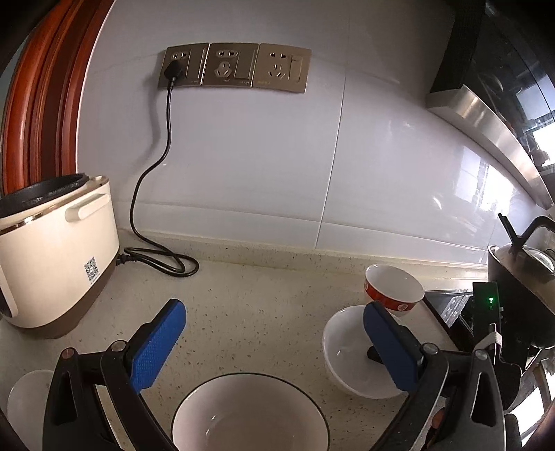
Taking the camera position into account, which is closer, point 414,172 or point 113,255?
point 113,255

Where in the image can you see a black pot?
(523, 277)

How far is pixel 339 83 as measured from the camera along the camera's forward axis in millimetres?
312

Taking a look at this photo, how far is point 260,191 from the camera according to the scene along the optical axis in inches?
15.35

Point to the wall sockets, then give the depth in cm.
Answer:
[236, 66], 27.1 cm

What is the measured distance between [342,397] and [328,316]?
0.422 ft

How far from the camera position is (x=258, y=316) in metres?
0.273

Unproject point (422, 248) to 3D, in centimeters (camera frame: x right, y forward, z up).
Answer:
(36.7, 44.8, -3.1)

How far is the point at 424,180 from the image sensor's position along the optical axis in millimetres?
395

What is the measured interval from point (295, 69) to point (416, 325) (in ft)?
1.601

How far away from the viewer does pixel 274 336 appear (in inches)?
9.62

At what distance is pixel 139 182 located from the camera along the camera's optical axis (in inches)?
13.21

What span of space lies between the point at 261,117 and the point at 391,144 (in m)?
0.263

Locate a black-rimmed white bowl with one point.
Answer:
[249, 413]

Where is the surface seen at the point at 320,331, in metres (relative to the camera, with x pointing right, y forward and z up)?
(0.060, 0.266, -0.127)

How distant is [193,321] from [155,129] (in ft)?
1.140

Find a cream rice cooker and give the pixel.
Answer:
[52,249]

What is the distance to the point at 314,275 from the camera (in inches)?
15.08

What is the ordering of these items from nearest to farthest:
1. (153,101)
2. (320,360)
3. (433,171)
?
(320,360) → (153,101) → (433,171)

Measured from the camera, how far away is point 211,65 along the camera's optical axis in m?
0.266

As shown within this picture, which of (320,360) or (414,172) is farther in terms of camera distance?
(414,172)
